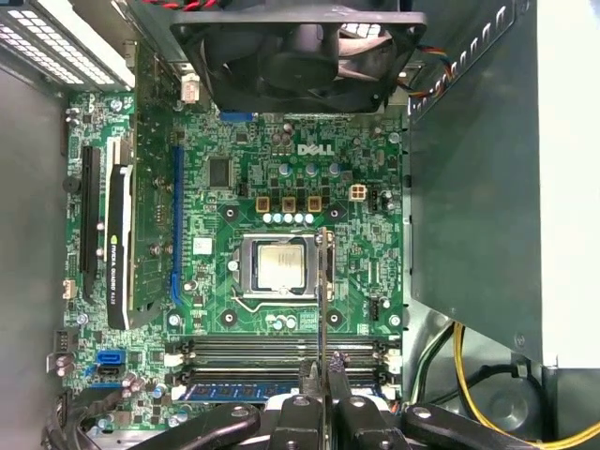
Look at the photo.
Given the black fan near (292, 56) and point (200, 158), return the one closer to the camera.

The black fan near (292, 56).

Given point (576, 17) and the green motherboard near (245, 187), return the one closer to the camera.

Point (576, 17).

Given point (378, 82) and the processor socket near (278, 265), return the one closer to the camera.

Point (378, 82).

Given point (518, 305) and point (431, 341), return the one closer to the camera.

Point (518, 305).

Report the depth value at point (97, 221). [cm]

Roughly 26 cm.

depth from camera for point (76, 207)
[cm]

Roughly 27 cm.

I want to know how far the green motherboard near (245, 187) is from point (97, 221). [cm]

Roughly 11 cm.

